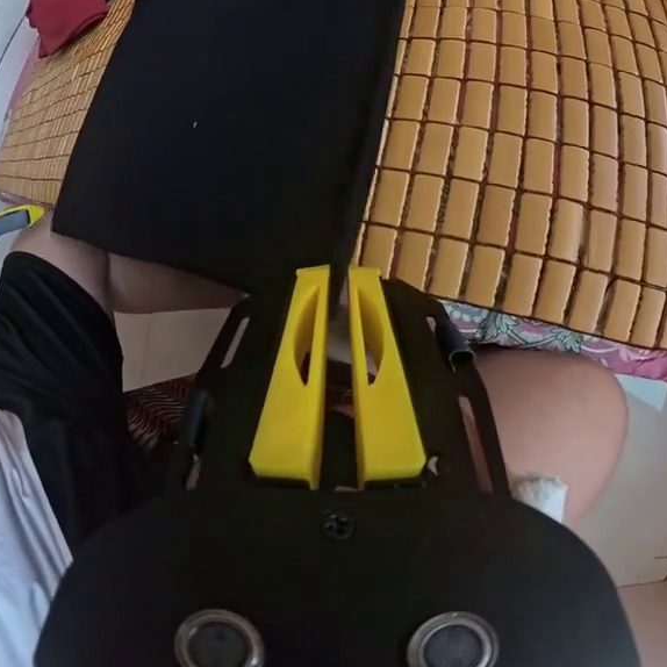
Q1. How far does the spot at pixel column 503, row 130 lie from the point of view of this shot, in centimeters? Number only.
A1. 16.5

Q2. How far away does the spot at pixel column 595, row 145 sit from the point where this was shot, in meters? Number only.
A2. 0.142

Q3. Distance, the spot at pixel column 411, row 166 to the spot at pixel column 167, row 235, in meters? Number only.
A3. 0.226

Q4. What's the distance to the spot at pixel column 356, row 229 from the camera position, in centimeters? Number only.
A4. 21.2

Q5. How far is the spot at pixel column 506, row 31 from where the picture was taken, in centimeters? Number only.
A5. 14.6

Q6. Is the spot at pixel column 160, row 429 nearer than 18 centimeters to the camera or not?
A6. no

